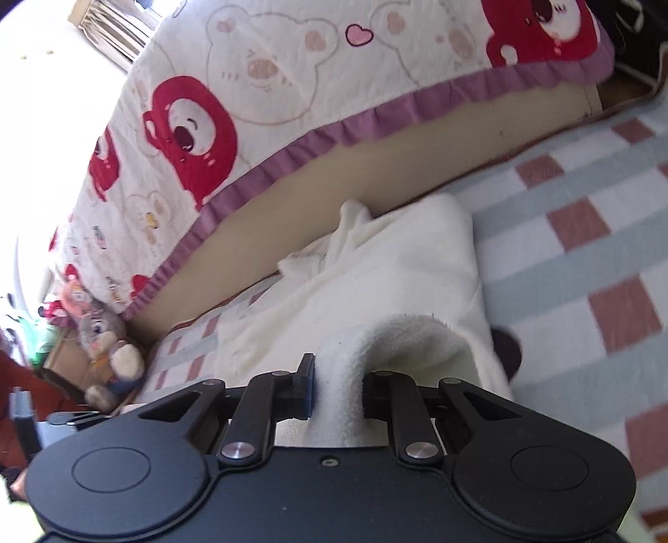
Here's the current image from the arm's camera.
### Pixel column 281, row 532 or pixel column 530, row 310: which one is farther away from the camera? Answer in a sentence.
Pixel column 530, row 310 is deeper.

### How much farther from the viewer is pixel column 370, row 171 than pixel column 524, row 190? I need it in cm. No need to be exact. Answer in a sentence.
It's 14 cm farther away.

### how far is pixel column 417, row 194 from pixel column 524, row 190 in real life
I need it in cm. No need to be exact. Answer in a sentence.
The distance is about 20 cm.

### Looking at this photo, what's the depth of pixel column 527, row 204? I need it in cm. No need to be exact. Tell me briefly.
33 cm from the camera.

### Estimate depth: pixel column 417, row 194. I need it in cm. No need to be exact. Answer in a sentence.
It's about 50 cm away.

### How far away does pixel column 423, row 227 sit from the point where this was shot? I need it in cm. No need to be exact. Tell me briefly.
Approximately 38 cm.

